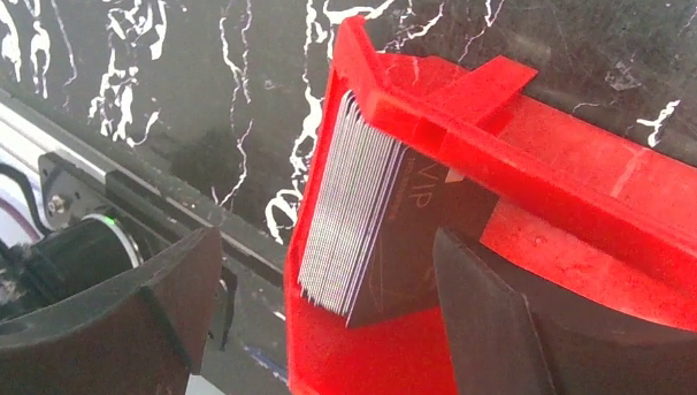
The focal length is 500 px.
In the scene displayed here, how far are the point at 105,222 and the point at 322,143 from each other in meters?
0.23

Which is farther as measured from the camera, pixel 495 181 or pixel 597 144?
pixel 597 144

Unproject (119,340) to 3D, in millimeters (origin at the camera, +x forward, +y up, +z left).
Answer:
(78, -22, 36)

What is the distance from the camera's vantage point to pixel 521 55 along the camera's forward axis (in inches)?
6.77

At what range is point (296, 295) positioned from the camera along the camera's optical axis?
205 mm

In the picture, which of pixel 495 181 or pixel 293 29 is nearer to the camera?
pixel 495 181

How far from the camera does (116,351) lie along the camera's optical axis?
0.08m

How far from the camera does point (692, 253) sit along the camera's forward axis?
0.307 ft

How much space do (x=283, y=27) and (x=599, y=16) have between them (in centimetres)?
12.6

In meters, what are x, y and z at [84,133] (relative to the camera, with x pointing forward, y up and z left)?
(0.337, 0.045, 0.183)

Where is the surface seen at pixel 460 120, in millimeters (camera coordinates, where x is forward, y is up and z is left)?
(111, 17, -25)

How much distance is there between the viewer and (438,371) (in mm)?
196

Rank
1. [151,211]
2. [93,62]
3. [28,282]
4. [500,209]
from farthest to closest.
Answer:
[151,211], [93,62], [28,282], [500,209]

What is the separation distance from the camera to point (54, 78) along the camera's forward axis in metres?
0.33

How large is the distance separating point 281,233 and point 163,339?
173 millimetres

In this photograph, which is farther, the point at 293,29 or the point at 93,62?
the point at 93,62

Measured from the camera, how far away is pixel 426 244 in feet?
0.63

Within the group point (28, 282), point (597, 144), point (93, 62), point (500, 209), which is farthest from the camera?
point (93, 62)

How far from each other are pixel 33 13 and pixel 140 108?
0.11 meters

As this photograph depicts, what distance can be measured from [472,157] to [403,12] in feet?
0.33

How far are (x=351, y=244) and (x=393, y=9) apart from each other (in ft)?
0.30

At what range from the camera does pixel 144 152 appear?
30.9 cm

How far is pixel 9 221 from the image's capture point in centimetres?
39.1
